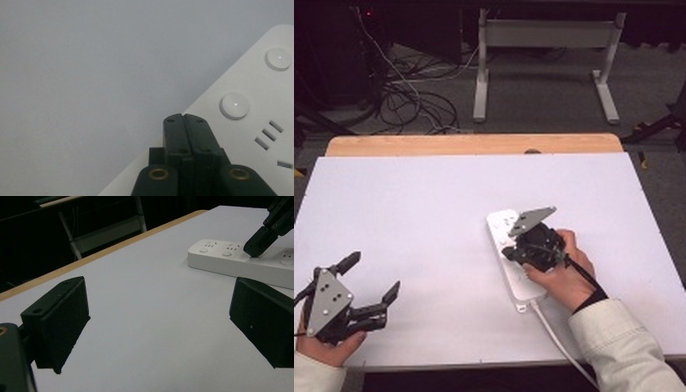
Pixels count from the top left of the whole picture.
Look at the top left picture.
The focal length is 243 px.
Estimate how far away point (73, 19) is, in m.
0.183
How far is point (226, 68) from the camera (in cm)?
17.3
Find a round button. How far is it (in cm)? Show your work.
Location: (234, 106)
Opposite edges: (224, 96), (244, 116)
Span in pixels = √((244 − 224)² + (116 − 96)²) = 28 px
True span ≈ 1.5 cm
Distance = focal length × true span ÷ span in pixels = 243 × 1.5 ÷ 28 = 13.0 cm
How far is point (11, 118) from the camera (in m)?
0.150
